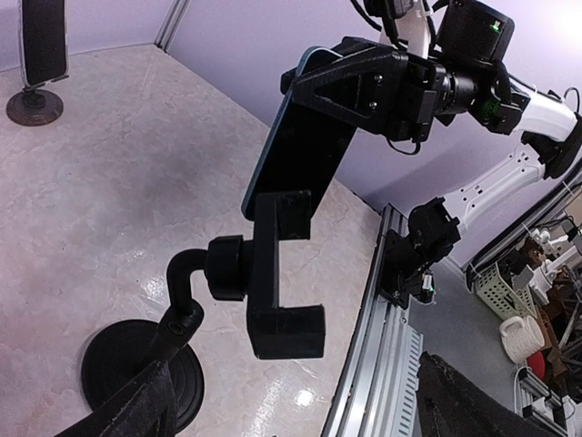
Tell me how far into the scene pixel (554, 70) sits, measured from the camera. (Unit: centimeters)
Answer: It's roughly 46.9cm from the lens.
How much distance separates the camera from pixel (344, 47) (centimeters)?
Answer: I'd say 21.8cm.
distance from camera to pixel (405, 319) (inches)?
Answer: I'd say 19.5in.
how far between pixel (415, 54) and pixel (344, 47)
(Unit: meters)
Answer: I get 0.056m.
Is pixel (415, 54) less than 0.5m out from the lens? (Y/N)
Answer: Y
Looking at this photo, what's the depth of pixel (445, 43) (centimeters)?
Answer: Its depth is about 24.2cm.
